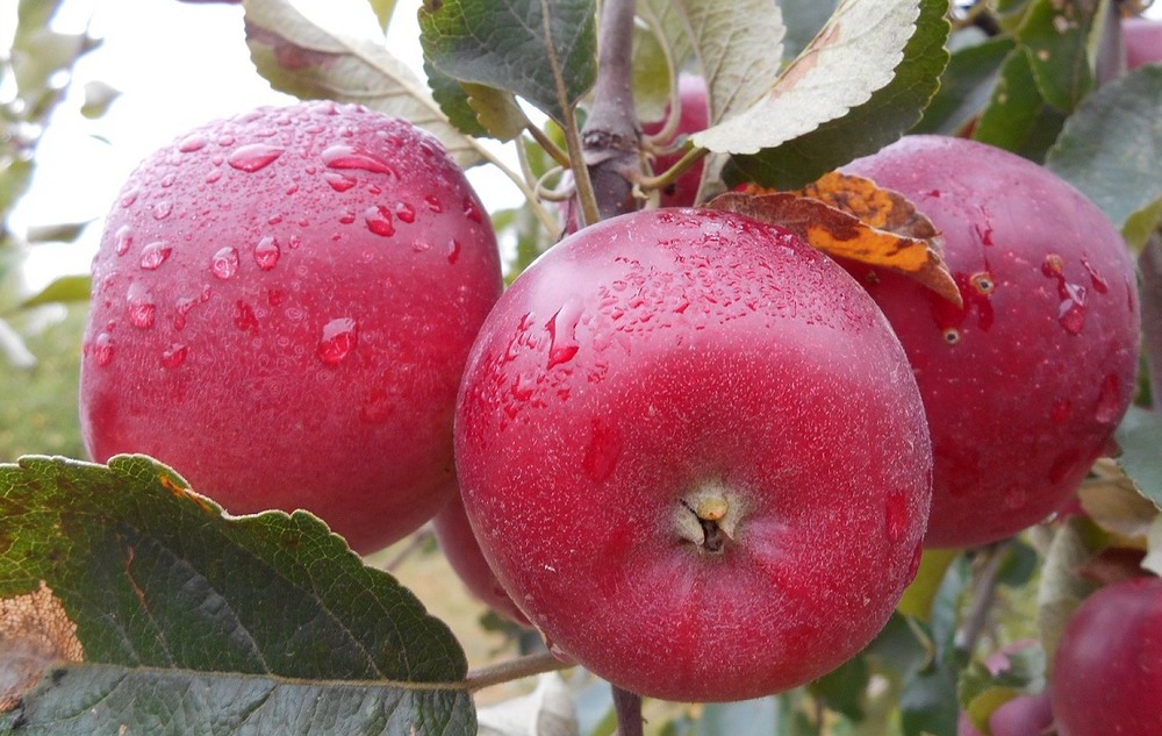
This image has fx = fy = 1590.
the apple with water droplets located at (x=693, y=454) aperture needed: 0.076 m.
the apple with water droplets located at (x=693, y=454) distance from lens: 0.241 m.
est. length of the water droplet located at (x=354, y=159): 0.013 m.
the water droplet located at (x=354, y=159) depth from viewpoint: 0.288 m.
